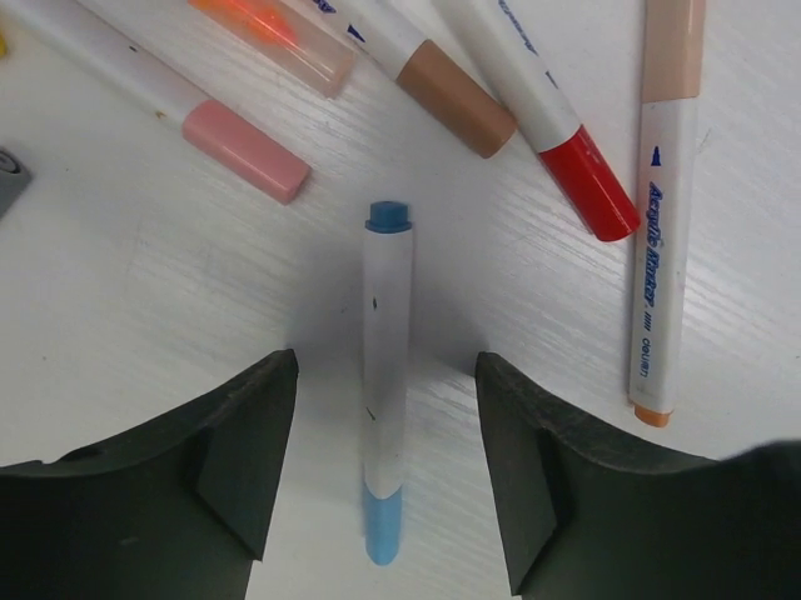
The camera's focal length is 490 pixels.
The forward offset of the orange-ended pen at <284, 36> from the gripper's fingertips along the approach axis is 3.9 cm.
Measured left/right from the fingertips, the orange-ended pen at <284, 36> sits 2.2 cm left.
